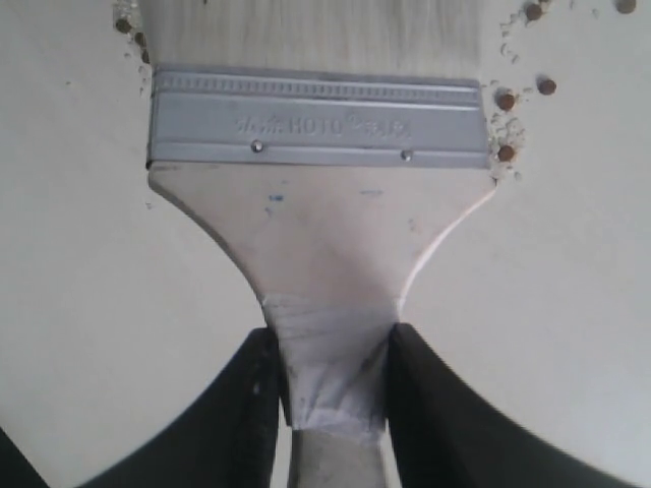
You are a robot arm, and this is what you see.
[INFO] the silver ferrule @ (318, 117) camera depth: 122 mm.
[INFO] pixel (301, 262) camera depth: 118 mm.
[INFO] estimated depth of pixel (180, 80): 120 mm.
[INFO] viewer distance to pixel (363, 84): 125 mm.
